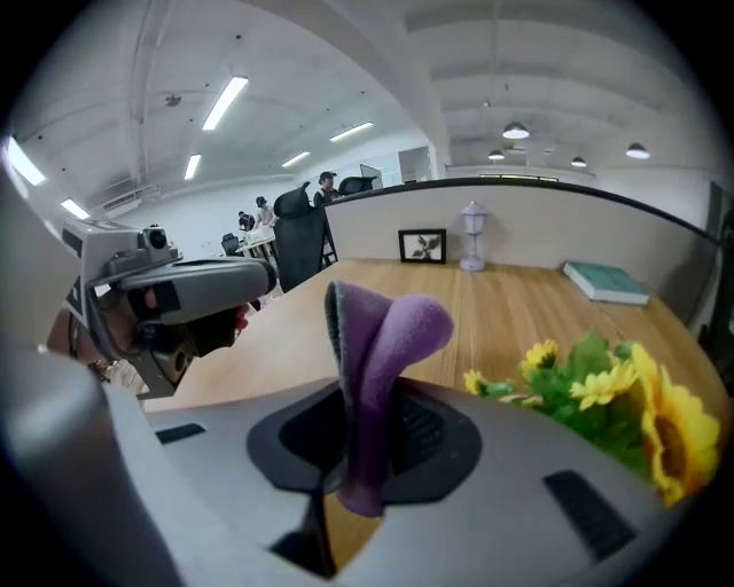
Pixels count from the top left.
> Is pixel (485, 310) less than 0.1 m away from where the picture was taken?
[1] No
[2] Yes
1
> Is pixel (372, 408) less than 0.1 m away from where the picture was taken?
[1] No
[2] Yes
2
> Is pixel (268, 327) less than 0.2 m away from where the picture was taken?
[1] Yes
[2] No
2
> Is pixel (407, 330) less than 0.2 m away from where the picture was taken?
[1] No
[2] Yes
2
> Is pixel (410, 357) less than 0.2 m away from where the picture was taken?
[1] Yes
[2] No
1
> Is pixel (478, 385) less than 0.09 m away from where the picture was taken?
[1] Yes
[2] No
2
